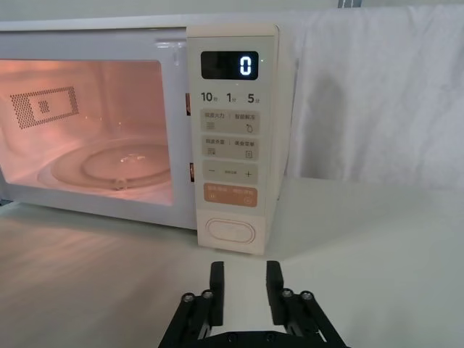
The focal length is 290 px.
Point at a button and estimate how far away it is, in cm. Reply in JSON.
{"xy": [225, 230], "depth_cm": 32.6}
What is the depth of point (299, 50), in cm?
54.8
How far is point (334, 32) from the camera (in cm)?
52.5
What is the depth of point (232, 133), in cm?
27.8
